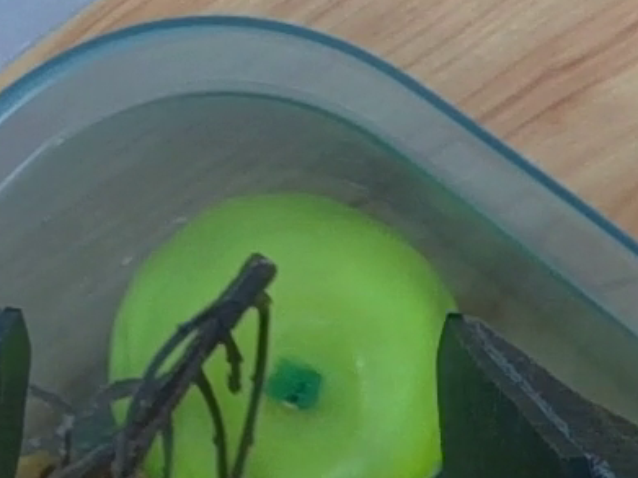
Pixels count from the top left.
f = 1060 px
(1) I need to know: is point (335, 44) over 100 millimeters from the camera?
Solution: yes
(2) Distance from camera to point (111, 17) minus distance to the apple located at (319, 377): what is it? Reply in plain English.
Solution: Approximately 96 millimeters.
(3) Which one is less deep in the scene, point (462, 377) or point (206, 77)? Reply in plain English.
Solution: The closer one is point (462, 377).
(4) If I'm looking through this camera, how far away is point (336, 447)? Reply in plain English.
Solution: I'd say 211 millimeters.
